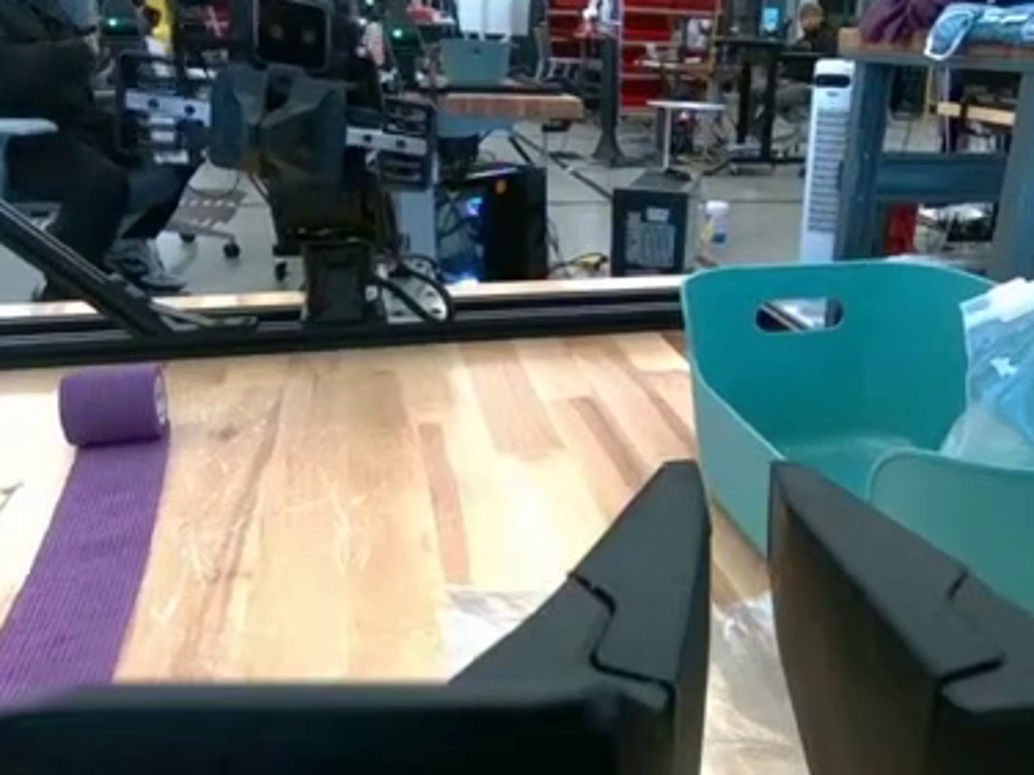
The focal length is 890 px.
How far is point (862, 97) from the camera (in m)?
1.990
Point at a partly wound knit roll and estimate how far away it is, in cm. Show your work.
Position in the image: (111, 397)
Endpoints: (109, 366), (116, 440)
Size in pixels = √((116 − 109)² + (440 − 366)²) = 74 px
Real size ≈ 4.5 cm
Depth = focal length × real size ÷ size in pixels = 890 × 4.5 ÷ 74 = 54.1 cm
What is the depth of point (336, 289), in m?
0.717
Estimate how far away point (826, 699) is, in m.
0.081
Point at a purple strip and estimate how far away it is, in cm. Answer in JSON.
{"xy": [56, 649], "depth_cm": 36.1}
